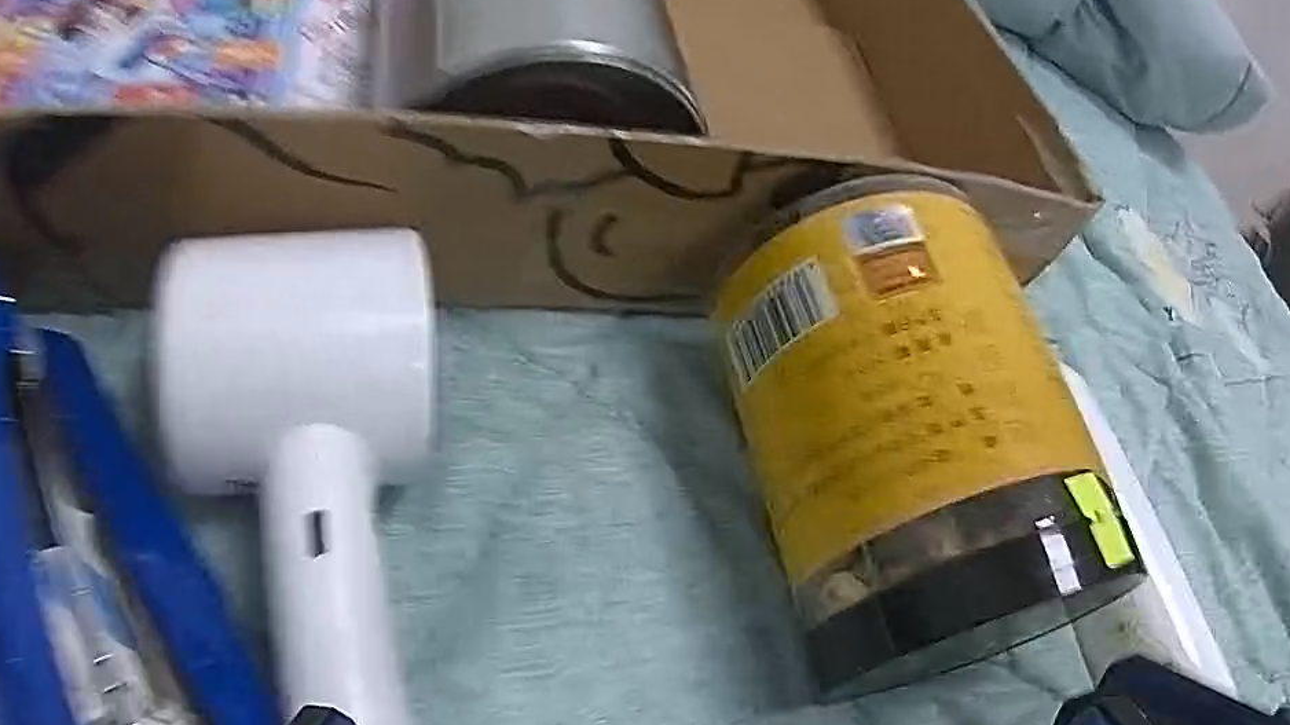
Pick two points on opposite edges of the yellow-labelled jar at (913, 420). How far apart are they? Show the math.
True size: about 8.1 cm
Edge pixels: (755, 486), (1059, 361)
Apparent size = sqrt((1059 - 755)^2 + (486 - 361)^2) = 329 px
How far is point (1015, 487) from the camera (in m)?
0.172
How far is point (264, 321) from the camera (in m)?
0.148
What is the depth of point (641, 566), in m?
0.210
